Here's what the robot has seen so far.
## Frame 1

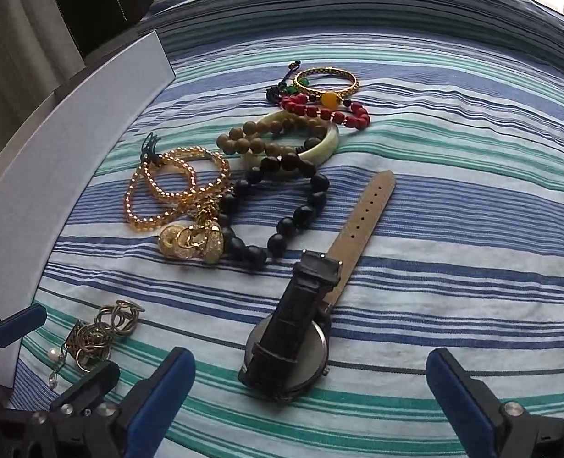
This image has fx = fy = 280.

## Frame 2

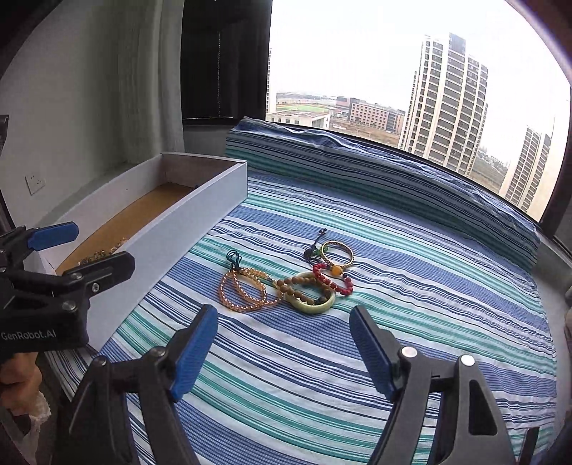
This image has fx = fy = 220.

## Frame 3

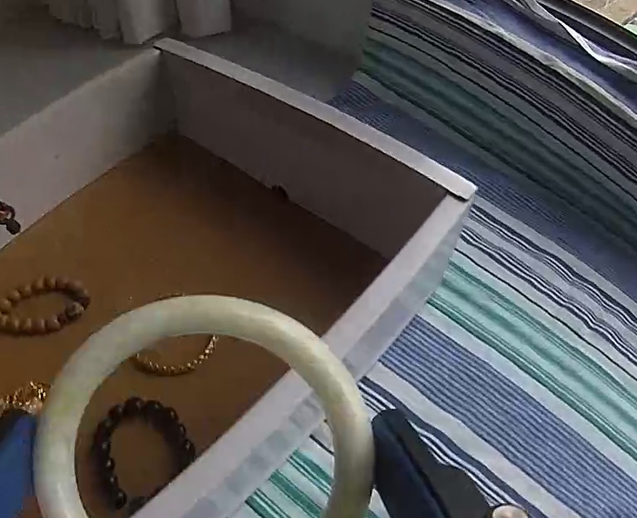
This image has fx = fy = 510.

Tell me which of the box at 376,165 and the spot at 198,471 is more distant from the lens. box at 376,165
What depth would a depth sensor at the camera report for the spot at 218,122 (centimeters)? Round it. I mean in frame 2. 78
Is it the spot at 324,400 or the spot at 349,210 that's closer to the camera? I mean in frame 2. spot at 324,400
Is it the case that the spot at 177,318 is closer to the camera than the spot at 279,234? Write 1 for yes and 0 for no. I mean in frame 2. 1
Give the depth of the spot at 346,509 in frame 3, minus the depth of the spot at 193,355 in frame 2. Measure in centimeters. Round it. 2
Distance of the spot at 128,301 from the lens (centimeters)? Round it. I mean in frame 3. 37
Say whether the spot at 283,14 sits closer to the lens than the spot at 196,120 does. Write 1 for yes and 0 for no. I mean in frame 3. 0
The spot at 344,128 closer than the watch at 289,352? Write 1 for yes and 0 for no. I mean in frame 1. 0
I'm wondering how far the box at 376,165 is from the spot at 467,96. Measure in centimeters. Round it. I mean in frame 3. 20
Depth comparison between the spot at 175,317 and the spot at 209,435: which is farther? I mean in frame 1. spot at 175,317
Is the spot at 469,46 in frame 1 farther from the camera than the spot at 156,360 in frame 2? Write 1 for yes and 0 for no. 1
